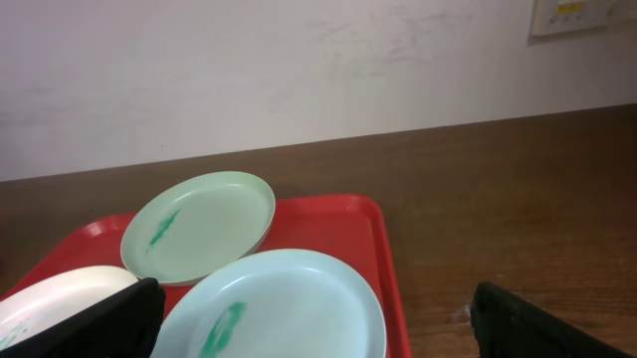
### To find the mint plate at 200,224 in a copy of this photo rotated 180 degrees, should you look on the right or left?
Right

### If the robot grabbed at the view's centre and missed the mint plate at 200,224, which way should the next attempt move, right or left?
Left

